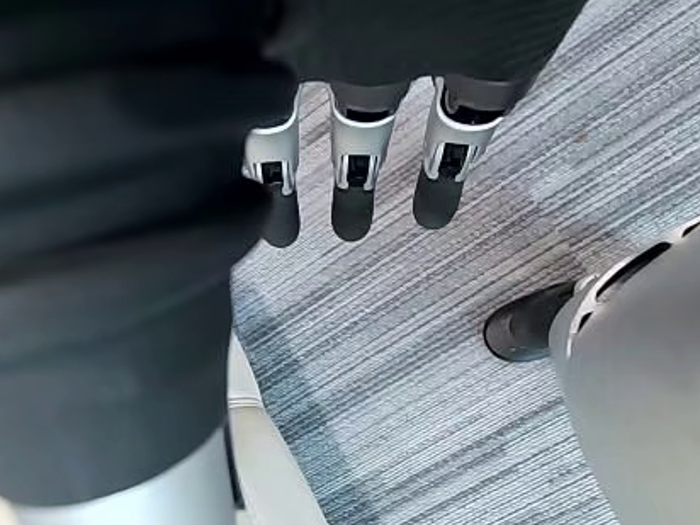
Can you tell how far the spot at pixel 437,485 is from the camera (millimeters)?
It's about 568 millimeters away.
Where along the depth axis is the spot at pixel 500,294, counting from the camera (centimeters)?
Estimated at 57.3 centimeters.
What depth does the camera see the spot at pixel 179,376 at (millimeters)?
Estimated at 62 millimeters.
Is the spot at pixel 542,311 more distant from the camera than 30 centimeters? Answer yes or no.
yes
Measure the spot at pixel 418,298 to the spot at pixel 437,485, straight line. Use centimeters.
Close to 20.5 centimeters.
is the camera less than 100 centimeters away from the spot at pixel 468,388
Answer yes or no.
yes
